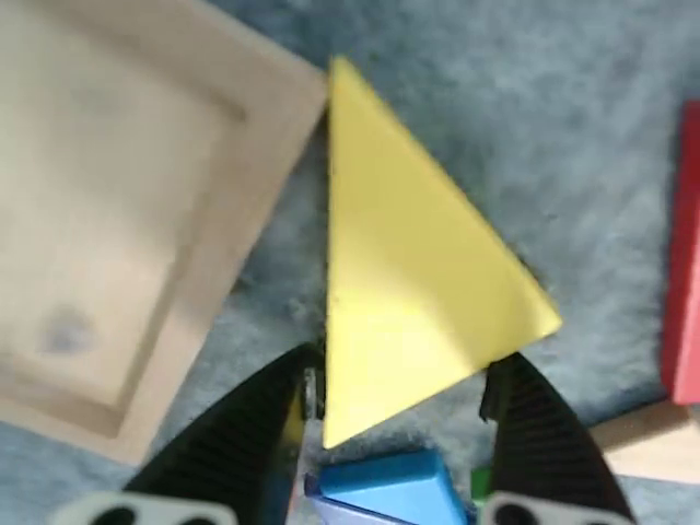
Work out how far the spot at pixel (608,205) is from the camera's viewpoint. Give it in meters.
0.095 meters

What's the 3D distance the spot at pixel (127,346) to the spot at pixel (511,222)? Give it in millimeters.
96 millimeters

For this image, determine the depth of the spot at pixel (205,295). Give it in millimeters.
104 millimeters

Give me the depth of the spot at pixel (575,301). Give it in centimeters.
10.8 centimeters

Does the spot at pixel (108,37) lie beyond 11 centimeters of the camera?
No

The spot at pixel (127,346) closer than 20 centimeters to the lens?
Yes

